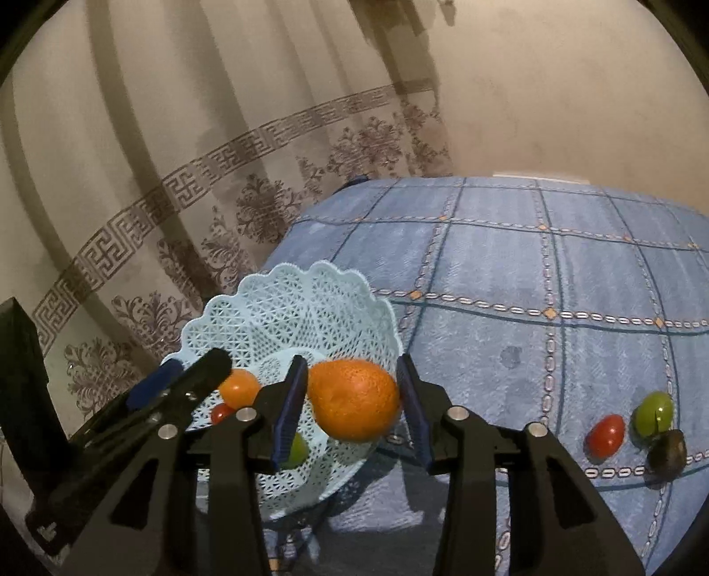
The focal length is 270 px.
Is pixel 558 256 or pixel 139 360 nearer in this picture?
pixel 558 256

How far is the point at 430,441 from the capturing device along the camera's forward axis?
0.067m

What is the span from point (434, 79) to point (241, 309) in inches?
40.35

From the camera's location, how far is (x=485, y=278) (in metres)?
0.239

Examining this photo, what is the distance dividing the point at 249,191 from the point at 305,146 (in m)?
0.171

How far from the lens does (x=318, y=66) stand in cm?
43.1

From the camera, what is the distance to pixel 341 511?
13.5 cm

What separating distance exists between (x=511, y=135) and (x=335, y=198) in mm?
794

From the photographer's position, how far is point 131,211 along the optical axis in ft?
0.862

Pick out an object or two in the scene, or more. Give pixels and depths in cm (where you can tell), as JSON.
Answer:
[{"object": "dark fruit", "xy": [667, 451]}, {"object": "green fruit", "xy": [652, 412]}, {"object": "red tomato", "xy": [605, 436]}, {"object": "large orange", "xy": [354, 398], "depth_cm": 9.8}, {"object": "blue checked bedspread", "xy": [531, 288], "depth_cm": 21.2}]

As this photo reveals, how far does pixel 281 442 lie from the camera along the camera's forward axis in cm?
7.1

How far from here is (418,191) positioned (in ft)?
1.342

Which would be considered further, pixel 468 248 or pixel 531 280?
pixel 468 248

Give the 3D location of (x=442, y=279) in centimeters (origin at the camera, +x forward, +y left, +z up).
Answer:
(25.4, -8.7, 1.3)

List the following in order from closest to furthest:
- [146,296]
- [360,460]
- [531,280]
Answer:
[360,460] → [531,280] → [146,296]

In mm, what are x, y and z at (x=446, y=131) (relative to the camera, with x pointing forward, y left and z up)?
(877, -363, 624)

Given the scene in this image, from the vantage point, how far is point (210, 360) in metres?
0.131

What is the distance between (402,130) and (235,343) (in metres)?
0.886
